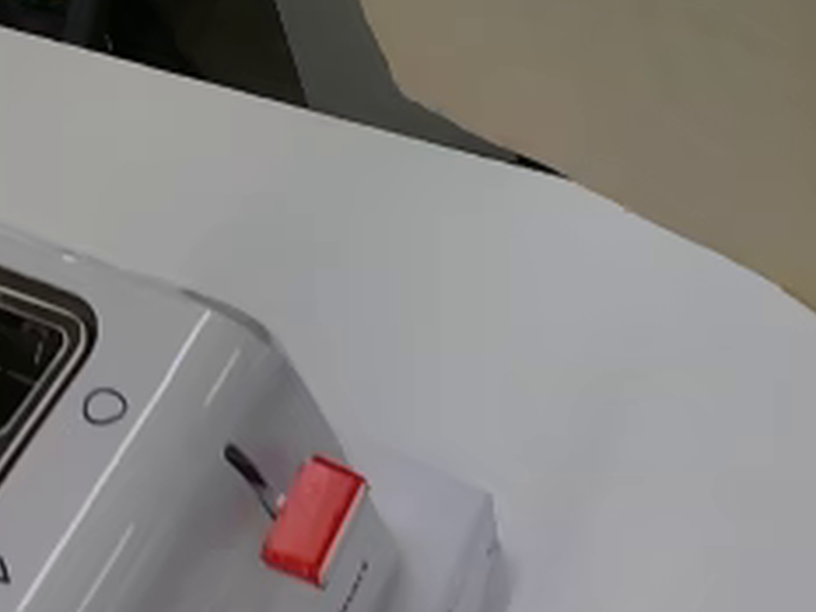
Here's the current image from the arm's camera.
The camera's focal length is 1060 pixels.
Along its longest axis, how long is the red lever in inches? Digits only.
1.4
depth of the red lever
Give it in inches. Digits only.
12.7
The red lever: how wide in inches? Digits only.
0.8
